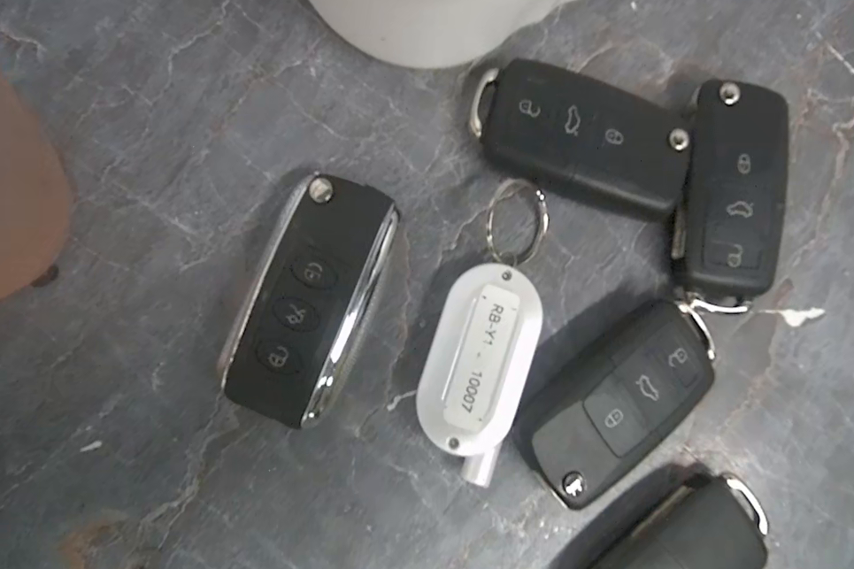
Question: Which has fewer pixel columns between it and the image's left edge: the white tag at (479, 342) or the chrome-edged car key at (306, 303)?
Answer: the chrome-edged car key

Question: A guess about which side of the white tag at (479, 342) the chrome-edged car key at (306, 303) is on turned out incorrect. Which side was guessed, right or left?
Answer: right

